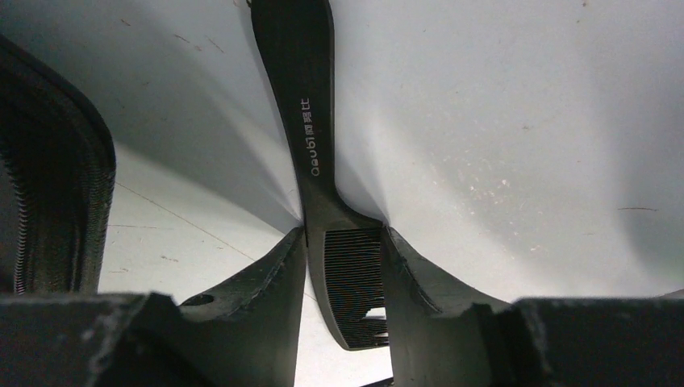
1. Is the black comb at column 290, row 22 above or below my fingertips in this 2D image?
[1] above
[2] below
[1] above
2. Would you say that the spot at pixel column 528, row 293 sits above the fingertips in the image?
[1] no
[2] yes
[1] no
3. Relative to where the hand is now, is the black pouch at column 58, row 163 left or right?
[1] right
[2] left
[2] left
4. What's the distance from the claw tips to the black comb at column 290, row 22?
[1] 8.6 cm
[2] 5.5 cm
[1] 8.6 cm
